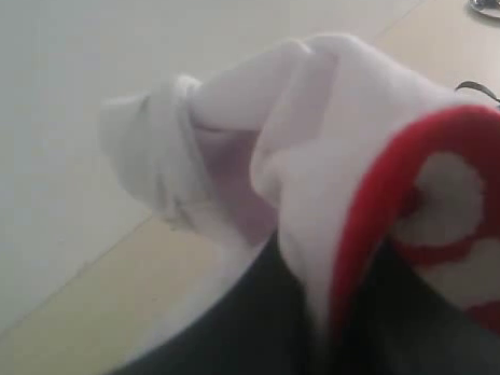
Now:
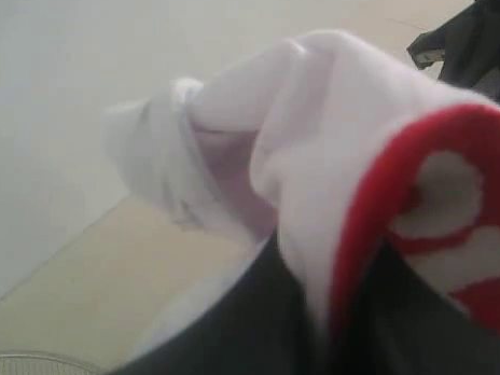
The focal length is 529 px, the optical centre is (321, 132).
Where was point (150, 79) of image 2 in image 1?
[100, 158]
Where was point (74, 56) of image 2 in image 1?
[22, 137]
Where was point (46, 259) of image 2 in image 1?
out of view
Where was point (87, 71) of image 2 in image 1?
[35, 152]
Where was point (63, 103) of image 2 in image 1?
[7, 185]
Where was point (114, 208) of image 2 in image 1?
[55, 293]
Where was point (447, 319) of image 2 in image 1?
on the gripper
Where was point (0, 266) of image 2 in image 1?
out of view
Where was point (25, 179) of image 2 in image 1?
out of view
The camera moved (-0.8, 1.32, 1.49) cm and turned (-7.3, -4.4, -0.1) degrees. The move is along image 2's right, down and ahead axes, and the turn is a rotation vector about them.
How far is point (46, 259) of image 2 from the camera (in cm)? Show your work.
In image 1: out of view, so can't triangulate
Depth by eye ≈ 68.2 cm
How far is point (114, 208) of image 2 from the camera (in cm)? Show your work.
In image 1: (55, 293)
Lens distortion: small
Corrected for the turn = (55, 293) rotated by (7.3, 4.4, 0.1) degrees = (111, 217)
Disparity in y = 217 - 208 = 9 px, too small to triangulate
Depth by eye ≈ 73.7 cm
